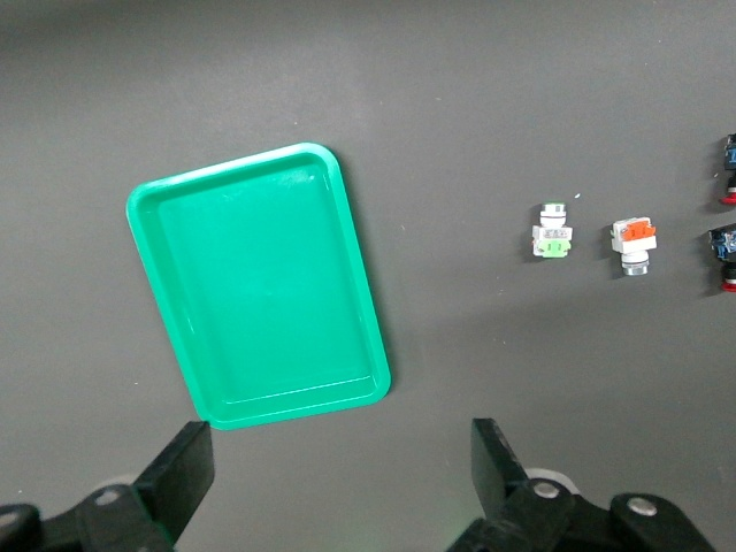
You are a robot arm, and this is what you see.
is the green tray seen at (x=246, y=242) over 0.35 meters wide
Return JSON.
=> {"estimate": false}
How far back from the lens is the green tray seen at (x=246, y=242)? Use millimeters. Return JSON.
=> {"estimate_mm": 556}
